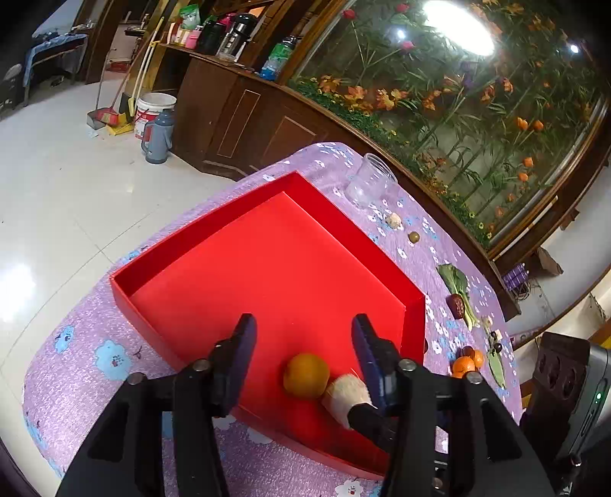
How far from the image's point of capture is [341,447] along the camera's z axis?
13.7 cm

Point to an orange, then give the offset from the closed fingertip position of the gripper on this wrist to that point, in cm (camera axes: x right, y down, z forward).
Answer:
(306, 375), offset (0.2, 3.9, 0.2)

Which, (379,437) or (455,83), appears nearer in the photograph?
(379,437)

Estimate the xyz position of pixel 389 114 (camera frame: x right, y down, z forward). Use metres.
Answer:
(0.491, -0.825, 1.113)

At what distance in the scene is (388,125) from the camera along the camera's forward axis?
1171 mm

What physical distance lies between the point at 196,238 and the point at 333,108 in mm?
1333

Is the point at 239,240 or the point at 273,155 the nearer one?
the point at 239,240

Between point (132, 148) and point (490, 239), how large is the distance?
8.654 ft

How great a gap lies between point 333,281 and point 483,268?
5.546 ft

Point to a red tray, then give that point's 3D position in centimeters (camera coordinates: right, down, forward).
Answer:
(214, 226), at (-7.4, -2.6, 18.2)

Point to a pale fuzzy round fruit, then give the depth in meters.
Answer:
(346, 396), 0.136 meters

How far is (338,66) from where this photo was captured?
1030 mm

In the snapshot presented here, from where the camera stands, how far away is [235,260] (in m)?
0.190

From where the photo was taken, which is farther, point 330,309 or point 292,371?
point 330,309

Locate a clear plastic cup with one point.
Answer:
(369, 180)

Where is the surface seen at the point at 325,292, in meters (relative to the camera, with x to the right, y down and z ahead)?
(0.020, 0.034, 0.230)

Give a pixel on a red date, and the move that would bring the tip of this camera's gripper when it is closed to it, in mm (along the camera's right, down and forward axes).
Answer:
(457, 305), offset (293, 56, 244)

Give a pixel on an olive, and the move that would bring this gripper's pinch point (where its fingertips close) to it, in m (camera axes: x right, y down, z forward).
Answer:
(413, 237), offset (0.236, -0.078, 0.338)

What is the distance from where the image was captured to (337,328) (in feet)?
0.692

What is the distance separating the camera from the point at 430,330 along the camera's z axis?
0.307 metres

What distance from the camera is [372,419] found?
0.352ft

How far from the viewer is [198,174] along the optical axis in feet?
4.598

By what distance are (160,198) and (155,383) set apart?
1372 millimetres
